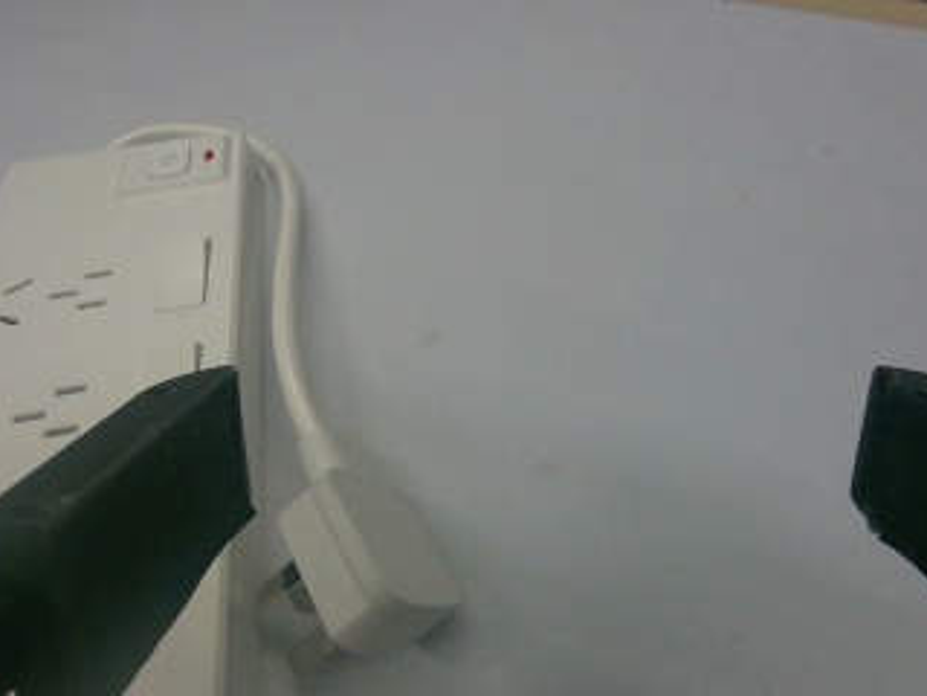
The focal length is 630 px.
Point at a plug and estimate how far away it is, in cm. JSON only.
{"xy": [369, 575], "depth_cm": 12.1}
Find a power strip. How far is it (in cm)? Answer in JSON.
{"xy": [111, 291], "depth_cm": 18.8}
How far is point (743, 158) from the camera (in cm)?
26.0
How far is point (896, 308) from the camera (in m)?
0.208
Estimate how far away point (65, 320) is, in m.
0.181
